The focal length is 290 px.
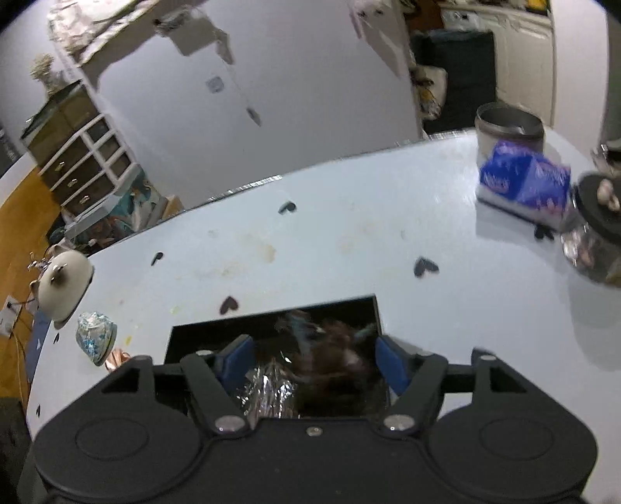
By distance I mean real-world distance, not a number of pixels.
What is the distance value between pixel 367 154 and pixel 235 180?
0.825 metres

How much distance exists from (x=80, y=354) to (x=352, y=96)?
3.572 feet

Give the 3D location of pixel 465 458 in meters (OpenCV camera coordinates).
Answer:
(0.028, 0.036, 0.041)

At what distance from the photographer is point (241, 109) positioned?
0.912m

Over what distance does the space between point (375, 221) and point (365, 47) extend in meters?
0.797

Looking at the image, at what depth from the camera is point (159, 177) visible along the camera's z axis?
1.087 metres

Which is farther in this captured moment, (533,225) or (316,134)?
(316,134)

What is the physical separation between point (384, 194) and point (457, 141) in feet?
0.604

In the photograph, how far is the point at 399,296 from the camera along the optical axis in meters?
0.282

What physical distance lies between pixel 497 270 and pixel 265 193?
36.9 centimetres

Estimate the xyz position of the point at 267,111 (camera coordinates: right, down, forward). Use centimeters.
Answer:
(-17.9, -57.6, 92.8)

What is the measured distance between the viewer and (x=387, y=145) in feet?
3.443

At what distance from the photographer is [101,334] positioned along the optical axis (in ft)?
1.169

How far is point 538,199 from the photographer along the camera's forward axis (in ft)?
0.803

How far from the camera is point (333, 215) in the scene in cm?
38.4

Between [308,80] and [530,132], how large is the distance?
79.3 cm

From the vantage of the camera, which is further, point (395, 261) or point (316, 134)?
point (316, 134)

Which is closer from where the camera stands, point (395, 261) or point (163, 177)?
point (395, 261)

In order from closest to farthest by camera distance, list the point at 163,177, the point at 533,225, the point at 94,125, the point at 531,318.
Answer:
1. the point at 531,318
2. the point at 533,225
3. the point at 94,125
4. the point at 163,177

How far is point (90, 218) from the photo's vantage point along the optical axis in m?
0.849

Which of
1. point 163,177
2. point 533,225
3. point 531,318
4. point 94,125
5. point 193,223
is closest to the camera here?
point 531,318

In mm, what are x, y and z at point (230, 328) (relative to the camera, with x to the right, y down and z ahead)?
(-78, 54, 251)

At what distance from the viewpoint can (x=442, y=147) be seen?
40.8 cm
